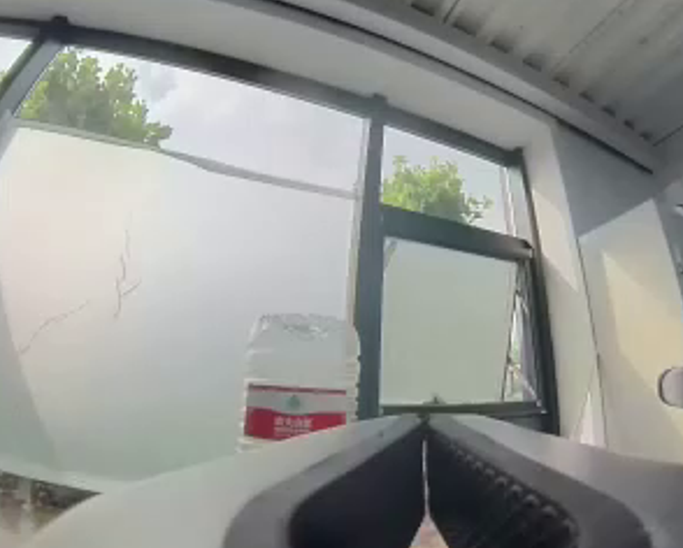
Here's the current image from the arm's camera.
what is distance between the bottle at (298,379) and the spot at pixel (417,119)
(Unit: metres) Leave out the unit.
1.547
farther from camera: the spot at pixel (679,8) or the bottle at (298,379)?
spot at pixel (679,8)
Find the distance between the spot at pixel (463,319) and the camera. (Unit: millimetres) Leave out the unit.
1476
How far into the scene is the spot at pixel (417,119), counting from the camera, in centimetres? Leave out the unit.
172.3
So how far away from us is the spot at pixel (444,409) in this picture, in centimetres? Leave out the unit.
127.1
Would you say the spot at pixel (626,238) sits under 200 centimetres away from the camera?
yes
